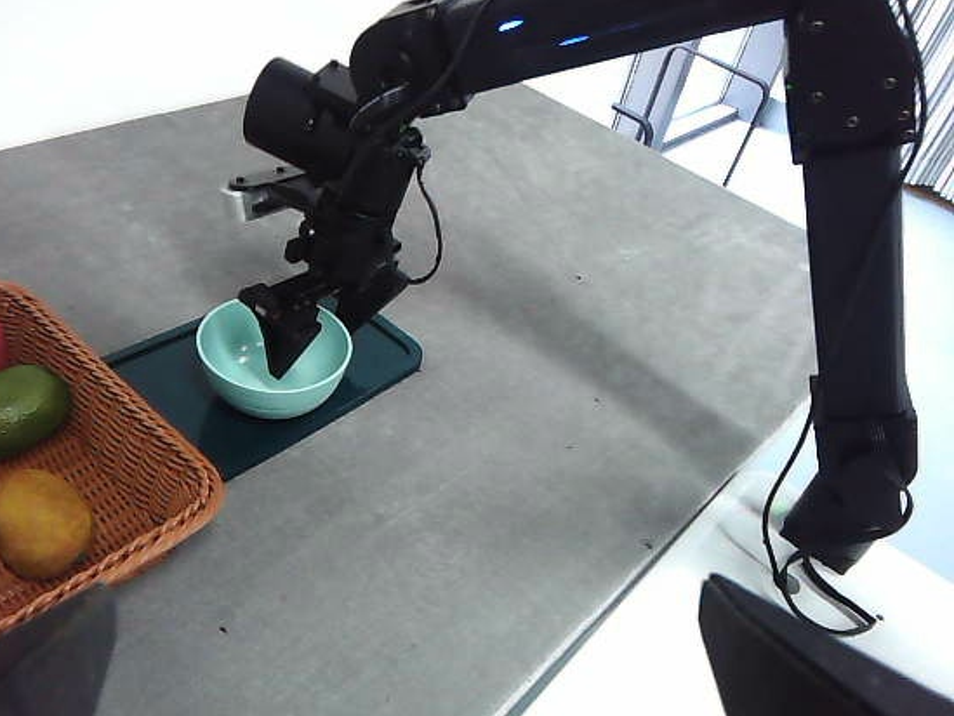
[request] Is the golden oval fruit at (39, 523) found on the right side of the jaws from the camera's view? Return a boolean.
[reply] false
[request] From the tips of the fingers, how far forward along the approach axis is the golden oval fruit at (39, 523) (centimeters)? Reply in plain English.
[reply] Looking down the gripper's axis, the fingertips are behind the golden oval fruit at (39, 523) by 31.5 cm.
